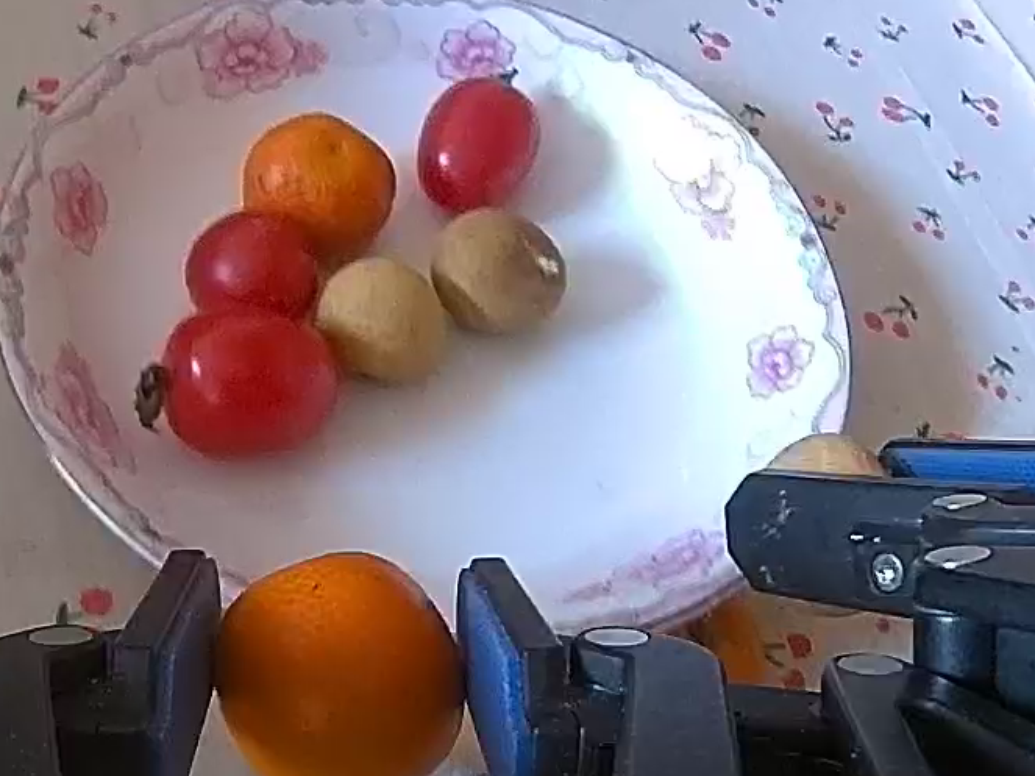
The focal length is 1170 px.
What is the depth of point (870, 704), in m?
0.09
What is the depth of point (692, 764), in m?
0.08
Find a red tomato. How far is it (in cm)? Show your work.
Position in the image: (484, 130)
Edge pixels: (419, 145), (537, 145)
Size in pixels = 537 - 419 = 118 px
Physical size: about 2.9 cm
Depth = focal length * physical size / size in pixels = 1170 * 2.9 / 118 = 28.8 cm
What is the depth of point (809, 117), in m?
0.34
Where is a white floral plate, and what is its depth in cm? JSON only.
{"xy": [587, 447], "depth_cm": 24.8}
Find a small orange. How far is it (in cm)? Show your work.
Position in the image: (319, 172)
Edge pixels: (258, 139), (383, 222)
Size in pixels = sqrt((383 - 258)^2 + (222 - 139)^2) = 150 px
Physical size: about 3.3 cm
Depth = focal length * physical size / size in pixels = 1170 * 3.3 / 150 = 25.7 cm
